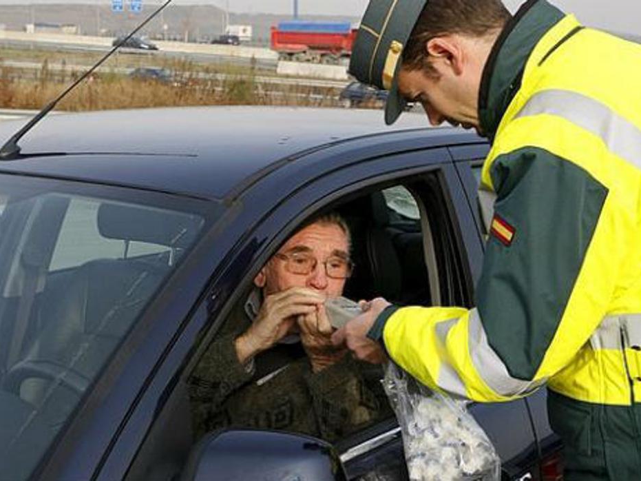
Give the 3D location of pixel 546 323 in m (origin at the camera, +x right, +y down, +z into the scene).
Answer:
(0.36, 0.13, 1.60)

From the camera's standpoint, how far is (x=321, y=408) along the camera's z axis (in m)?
2.14

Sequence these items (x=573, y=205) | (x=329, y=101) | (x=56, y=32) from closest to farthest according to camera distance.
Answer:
(x=573, y=205) < (x=329, y=101) < (x=56, y=32)

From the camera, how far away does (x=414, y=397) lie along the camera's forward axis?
1.93 metres

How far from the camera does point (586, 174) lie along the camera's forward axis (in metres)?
1.57

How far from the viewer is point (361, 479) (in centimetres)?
184

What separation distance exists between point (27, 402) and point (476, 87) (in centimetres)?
98

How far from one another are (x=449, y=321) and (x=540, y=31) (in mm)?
548

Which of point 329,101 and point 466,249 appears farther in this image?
point 329,101

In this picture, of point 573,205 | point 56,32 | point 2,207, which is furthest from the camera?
point 56,32

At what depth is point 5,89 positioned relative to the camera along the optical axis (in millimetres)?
15824

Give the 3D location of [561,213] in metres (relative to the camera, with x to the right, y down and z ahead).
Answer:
(0.38, -0.04, 1.57)

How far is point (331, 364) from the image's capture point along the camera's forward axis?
87.6 inches

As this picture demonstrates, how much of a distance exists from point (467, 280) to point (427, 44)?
2.41 ft

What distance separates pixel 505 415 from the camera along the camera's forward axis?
7.32ft

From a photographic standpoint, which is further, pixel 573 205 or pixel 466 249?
pixel 466 249

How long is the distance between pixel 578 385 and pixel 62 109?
1338 centimetres

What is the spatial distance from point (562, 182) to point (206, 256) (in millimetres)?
605

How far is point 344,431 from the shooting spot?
2.07 metres

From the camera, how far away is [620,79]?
1.73 meters

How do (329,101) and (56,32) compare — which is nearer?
(329,101)

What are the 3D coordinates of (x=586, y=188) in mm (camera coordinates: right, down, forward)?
(419, -82, 1570)

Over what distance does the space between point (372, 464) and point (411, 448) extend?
0.08 m
